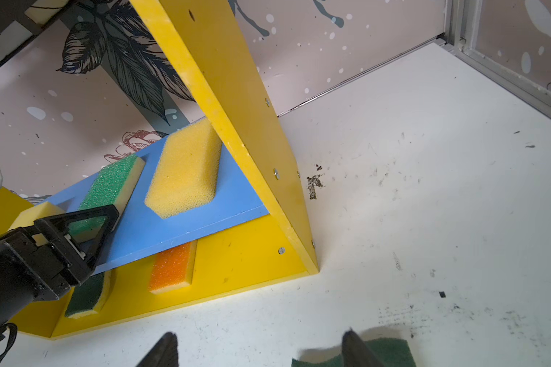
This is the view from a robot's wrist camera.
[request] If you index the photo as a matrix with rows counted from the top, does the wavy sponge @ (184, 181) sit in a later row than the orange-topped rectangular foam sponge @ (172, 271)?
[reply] No
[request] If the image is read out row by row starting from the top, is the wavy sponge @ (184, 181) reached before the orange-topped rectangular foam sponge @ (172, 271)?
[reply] Yes
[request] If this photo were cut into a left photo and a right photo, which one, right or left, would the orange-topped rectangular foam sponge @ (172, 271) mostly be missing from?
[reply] Right
